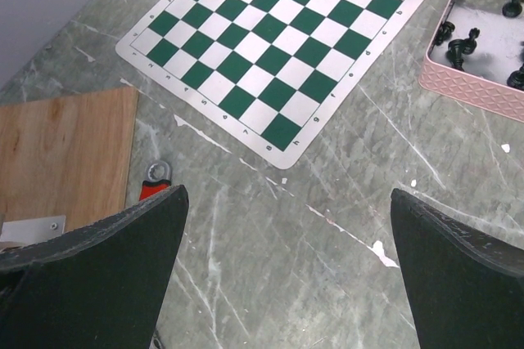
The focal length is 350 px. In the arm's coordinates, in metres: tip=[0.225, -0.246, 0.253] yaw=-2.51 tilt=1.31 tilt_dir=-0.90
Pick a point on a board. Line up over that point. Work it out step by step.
Board: at (260, 38)
Spot straight below the gripper: (331, 264)
Gap right in the image ≈ -0.087 m
Gap up in the image ≈ 0.295 m
Image right, in the arm's axes = (cos(yaw), sin(yaw)) = (cos(-2.51), sin(-2.51)) = (-0.807, -0.590)
Image up, in the arm's axes = (-sin(yaw), cos(yaw)) = (0.590, -0.807)
Move = gap right × image right + gap up × image up = -0.087 × (-0.807, -0.590) + 0.295 × (0.590, -0.807) = (0.244, -0.187) m
Target = tip + move = (0.225, -0.246) + (0.244, -0.187) = (0.469, -0.433) m
Length of the move = √(0.244² + (-0.187)²) = 0.307 m
Already lined up (within 0.02 m)? 0.307 ≥ 0.02, so no
